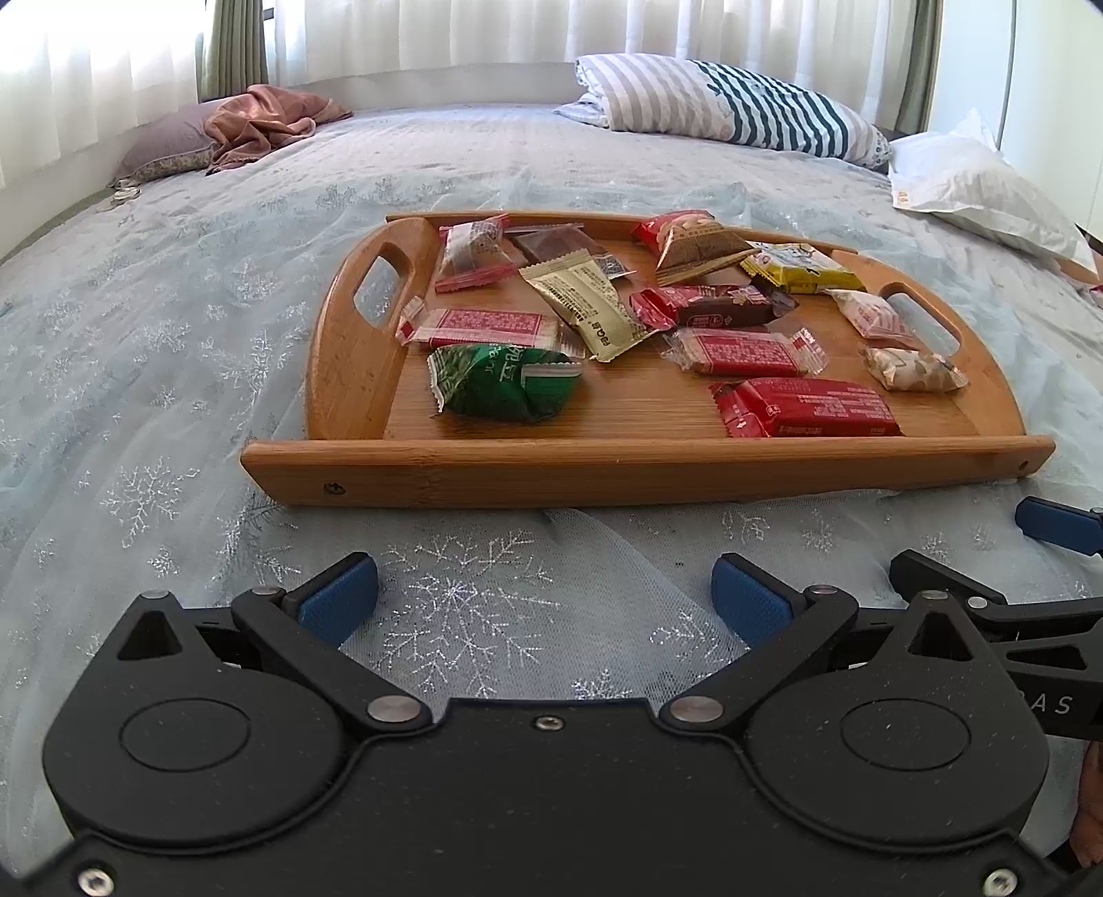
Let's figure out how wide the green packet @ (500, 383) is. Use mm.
about 29 millimeters
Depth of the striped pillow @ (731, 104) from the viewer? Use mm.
about 1009 millimeters
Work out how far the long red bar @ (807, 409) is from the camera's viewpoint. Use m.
about 0.186 meters
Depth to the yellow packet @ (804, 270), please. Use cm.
about 29.8 centimeters
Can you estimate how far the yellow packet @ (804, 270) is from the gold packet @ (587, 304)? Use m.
about 0.168 meters
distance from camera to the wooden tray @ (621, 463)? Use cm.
about 15.7 centimeters
